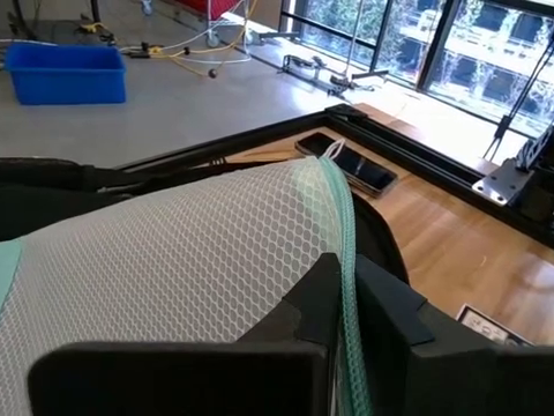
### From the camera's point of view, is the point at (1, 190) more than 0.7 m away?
no

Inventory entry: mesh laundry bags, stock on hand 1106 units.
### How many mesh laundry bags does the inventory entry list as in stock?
1106 units

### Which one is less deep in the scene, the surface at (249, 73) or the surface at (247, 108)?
the surface at (247, 108)

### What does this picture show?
A gripper holds a white mesh item with mint-green edging over a wooden surface with a black frame, in a room with large windows and a blue bin on the floor.

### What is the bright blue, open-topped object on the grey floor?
It is a plastic storage bin.

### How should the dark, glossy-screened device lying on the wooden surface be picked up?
Gently, by its edges, without pressing the screen.

